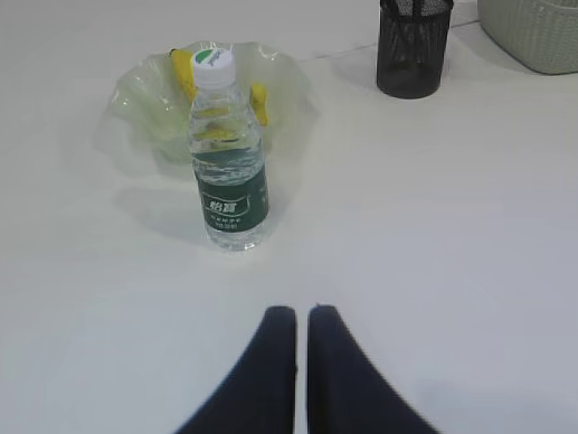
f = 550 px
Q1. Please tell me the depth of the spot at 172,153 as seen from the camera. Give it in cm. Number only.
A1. 57.8

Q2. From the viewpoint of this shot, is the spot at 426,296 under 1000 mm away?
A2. Yes

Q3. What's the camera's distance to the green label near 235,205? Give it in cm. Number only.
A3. 45.3

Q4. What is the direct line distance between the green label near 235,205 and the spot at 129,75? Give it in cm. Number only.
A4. 26.8

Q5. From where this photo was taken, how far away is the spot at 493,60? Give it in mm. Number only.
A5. 722

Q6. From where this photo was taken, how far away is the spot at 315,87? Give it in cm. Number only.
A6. 69.2

